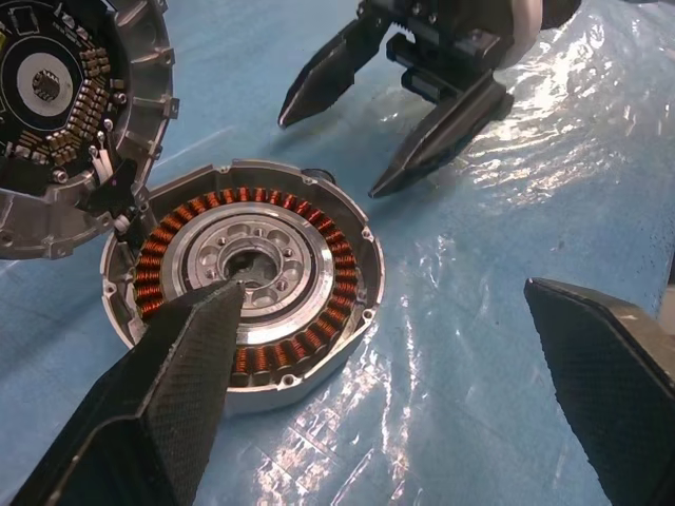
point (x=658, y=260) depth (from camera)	231mm.
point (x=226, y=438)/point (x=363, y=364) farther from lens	Point (x=363, y=364).
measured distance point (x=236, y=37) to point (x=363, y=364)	239mm.
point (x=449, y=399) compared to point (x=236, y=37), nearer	Point (x=449, y=399).
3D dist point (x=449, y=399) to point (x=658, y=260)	163mm.
